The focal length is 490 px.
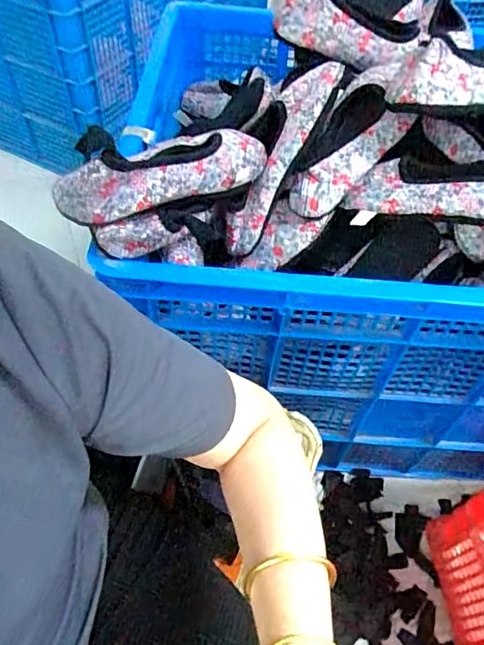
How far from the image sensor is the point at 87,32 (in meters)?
1.14

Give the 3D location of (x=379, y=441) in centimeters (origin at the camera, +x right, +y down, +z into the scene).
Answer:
(23.3, 20.4, 81.7)

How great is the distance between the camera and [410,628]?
0.77 metres

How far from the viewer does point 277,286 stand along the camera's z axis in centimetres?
50.3

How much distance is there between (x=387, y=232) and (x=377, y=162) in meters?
0.09

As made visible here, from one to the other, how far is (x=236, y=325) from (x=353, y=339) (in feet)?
0.47

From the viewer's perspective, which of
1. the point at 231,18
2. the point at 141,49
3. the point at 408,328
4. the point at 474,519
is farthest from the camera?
the point at 141,49

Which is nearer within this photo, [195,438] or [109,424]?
[109,424]

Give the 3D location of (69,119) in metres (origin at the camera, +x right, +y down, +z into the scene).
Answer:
(-0.446, -0.523, 1.295)

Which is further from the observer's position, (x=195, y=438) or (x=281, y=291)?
(x=281, y=291)

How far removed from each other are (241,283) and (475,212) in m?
0.26

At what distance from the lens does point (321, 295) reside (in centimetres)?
50.7

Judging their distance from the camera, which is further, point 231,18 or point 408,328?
point 231,18

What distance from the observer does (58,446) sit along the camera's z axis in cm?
25.9

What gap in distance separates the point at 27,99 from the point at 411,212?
115.9 centimetres

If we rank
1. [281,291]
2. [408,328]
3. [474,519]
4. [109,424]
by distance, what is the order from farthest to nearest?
1. [474,519]
2. [408,328]
3. [281,291]
4. [109,424]

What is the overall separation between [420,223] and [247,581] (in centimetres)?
43.8

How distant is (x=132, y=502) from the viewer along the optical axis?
54.2 cm

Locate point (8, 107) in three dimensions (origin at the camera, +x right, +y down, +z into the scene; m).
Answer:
(-0.634, -0.584, 1.366)

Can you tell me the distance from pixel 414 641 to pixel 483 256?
62.1 centimetres

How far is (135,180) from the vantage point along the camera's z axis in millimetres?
473

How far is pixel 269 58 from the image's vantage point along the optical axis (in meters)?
0.93

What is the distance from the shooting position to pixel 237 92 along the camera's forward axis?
914 millimetres
